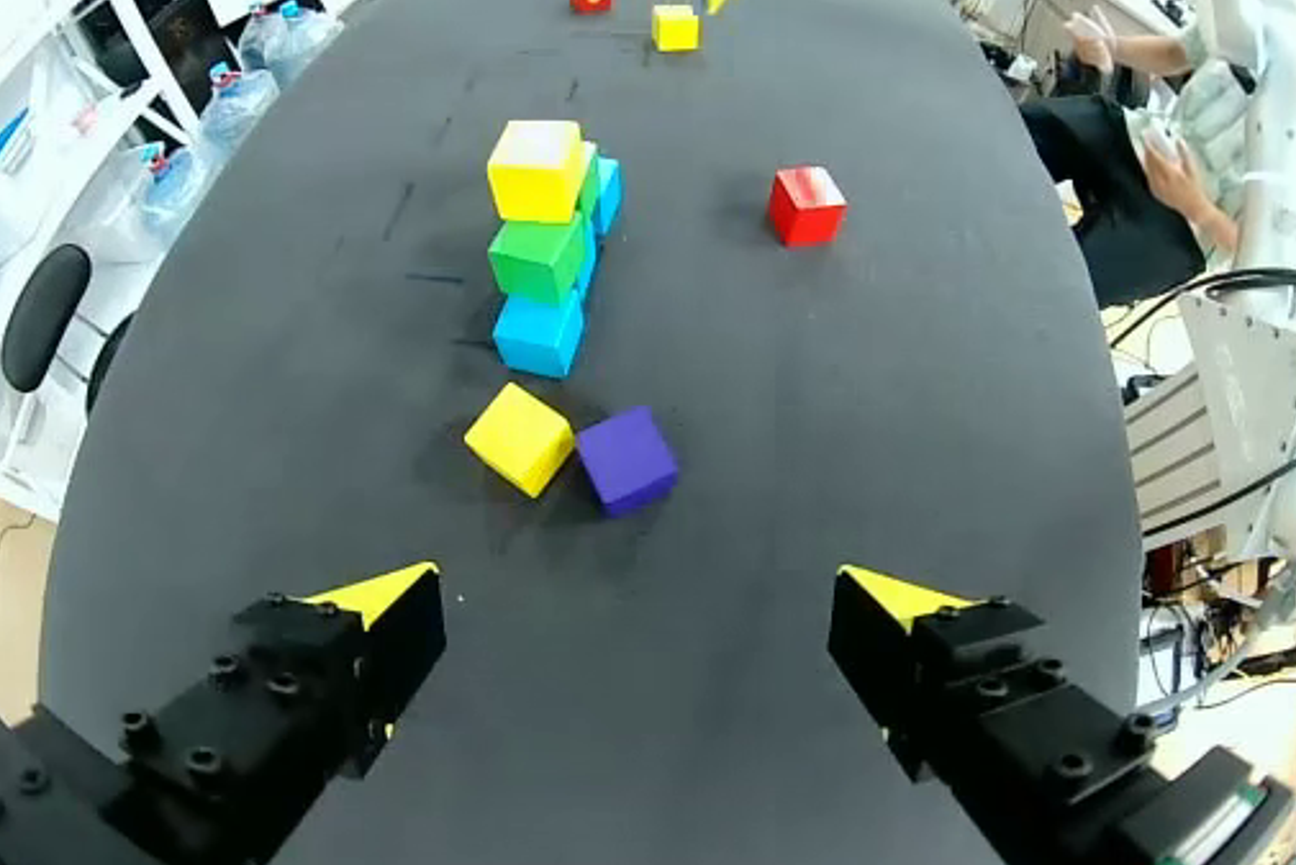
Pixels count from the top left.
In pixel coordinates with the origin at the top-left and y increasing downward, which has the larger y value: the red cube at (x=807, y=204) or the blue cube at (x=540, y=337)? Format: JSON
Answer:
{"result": "the blue cube"}
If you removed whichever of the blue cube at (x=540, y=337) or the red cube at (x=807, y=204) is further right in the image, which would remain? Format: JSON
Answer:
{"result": "the blue cube"}
